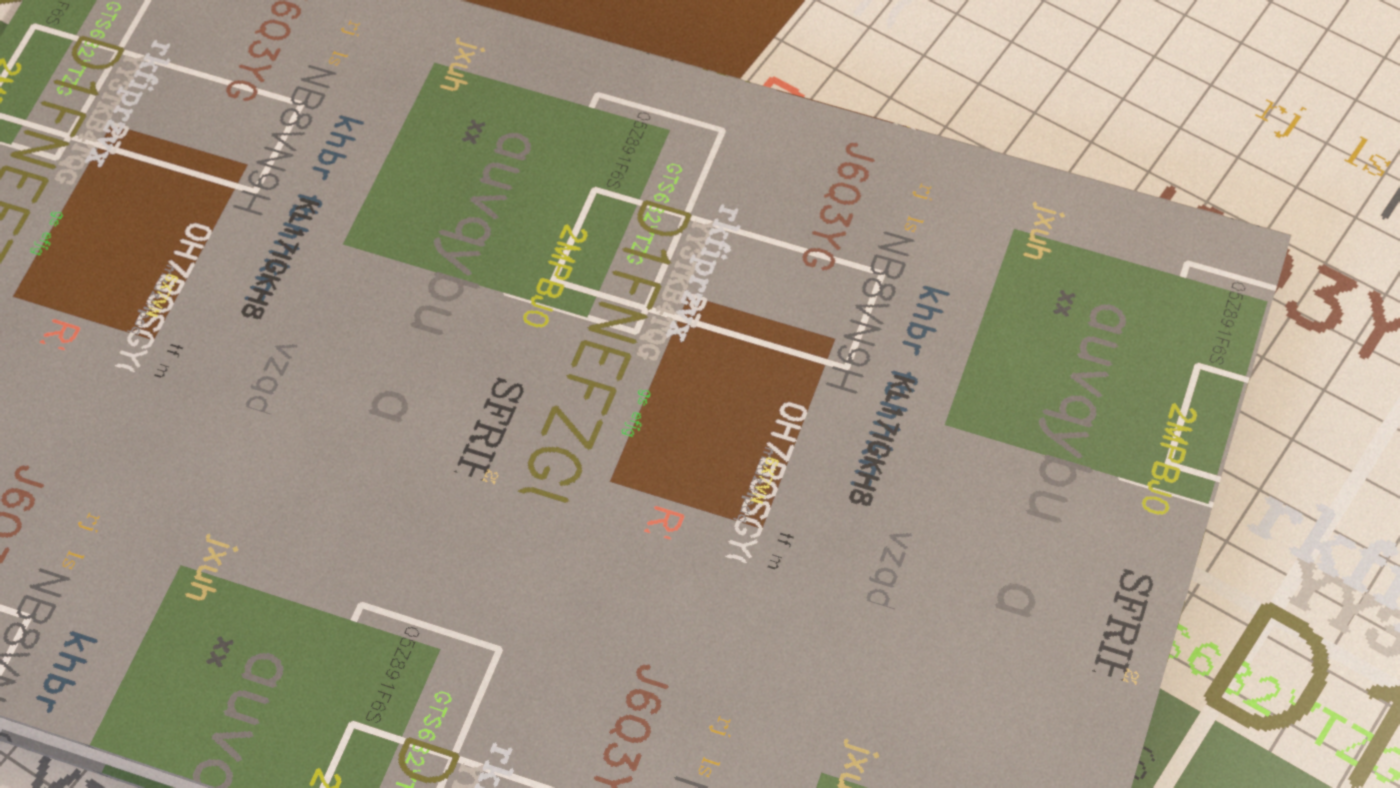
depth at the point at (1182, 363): 44.1 cm
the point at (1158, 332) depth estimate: 44.4 cm
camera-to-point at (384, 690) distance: 41.1 cm
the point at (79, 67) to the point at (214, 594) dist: 10.4 cm
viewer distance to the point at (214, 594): 41.9 cm
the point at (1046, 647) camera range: 41.5 cm
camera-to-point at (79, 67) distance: 47.0 cm
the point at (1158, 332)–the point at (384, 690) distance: 13.5 cm
